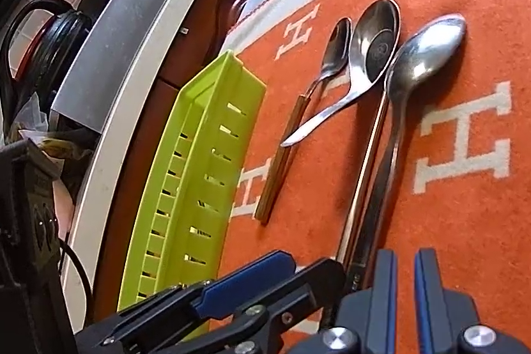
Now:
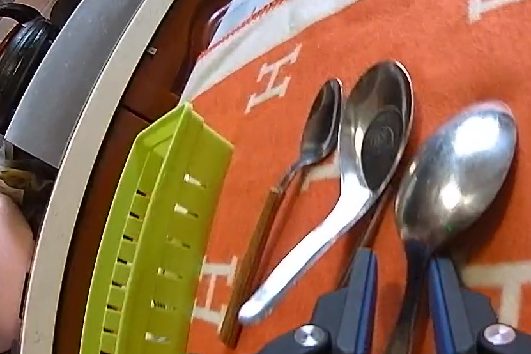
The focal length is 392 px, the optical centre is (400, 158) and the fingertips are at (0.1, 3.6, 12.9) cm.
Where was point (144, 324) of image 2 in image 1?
[190, 222]
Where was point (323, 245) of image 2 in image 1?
[337, 112]
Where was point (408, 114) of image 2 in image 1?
[397, 31]
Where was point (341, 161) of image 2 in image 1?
[351, 66]
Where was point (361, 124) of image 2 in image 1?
[366, 38]
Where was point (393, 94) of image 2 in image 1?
[388, 17]
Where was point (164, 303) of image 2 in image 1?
[208, 204]
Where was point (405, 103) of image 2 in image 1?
[395, 24]
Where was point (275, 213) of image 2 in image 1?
[301, 114]
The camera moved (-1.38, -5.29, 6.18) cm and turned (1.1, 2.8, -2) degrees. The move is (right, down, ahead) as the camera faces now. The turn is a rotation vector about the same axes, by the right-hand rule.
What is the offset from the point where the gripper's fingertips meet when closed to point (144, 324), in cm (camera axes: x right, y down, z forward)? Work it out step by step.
In image 1: (190, 222)
Lens distortion: too large to triangulate
Estimated depth ≈ 17.4 cm
Right of the camera ≈ -14.7 cm
Down from the camera ≈ 9.5 cm
Offset = (right, down, depth) - fingertips = (-14.7, 9.5, 17.4) - (0.1, 3.6, 12.9) = (-14.8, 5.9, 4.5) cm
Is that point where the fingertips would close? no
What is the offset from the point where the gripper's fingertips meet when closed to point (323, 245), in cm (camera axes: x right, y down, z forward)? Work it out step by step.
In image 1: (337, 112)
Lens distortion: small
With the camera's turn undone = (337, 112) rotated by (-1.1, -2.8, 2) degrees = (319, 117)
Disparity in y = 117 - 245 = -128 px
Pixels from centre = 117 - 158 = -41 px
Depth = (focal length · move down - pixels from centre · move ahead) / disparity = (392 · (-5.29) - (-41) · 6.18) / (-128) = (-2073.68 - (-253.38)) / (-128) = -1820.3 / (-128) = 14.2 cm
Right of the camera = (x - centre x) · depth / focal length = (323 - 400) · 14.2 / 392 = -2.8 cm
Down from the camera = (y - centre y) · depth / focal length = (245 - 158) · 14.2 / 392 = 3.2 cm
Offset = (right, down, depth) - fingertips = (-2.8, 3.2, 14.2) - (0.1, 3.6, 12.9) = (-2.9, -0.4, 1.3) cm
Is that point where the fingertips would close? maybe
